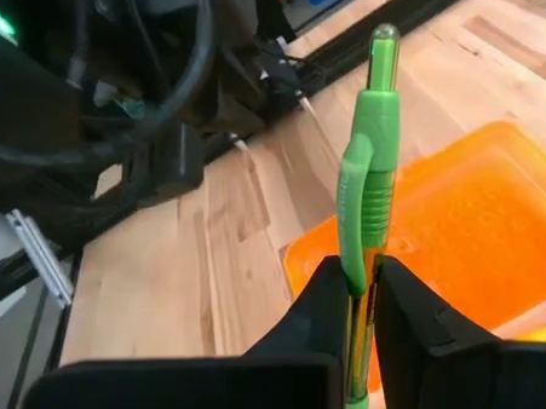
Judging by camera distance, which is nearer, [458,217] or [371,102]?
[371,102]

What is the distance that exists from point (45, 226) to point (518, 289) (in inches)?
24.65

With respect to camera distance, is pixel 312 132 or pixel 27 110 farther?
pixel 312 132

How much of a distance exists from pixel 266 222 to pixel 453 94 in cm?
24.8

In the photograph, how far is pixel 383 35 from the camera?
0.08 meters

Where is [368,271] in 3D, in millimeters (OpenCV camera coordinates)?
(23, 16, 90)

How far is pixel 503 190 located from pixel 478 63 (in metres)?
0.19

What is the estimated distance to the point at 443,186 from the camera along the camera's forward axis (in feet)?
1.04

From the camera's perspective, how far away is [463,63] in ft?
1.39

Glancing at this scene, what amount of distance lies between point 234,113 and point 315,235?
123 mm

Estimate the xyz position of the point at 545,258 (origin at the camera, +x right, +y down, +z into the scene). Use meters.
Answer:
(0.193, 0.038, 0.255)

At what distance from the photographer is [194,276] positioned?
46.5 centimetres

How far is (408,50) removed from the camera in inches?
19.47

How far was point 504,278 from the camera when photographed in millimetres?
263

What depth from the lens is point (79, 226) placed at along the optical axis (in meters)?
0.65

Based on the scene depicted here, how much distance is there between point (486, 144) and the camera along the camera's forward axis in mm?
297

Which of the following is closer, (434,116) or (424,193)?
(424,193)

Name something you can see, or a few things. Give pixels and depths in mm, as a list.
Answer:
- green pen [362,168]: 81 mm
- clip [355,259]: 87 mm
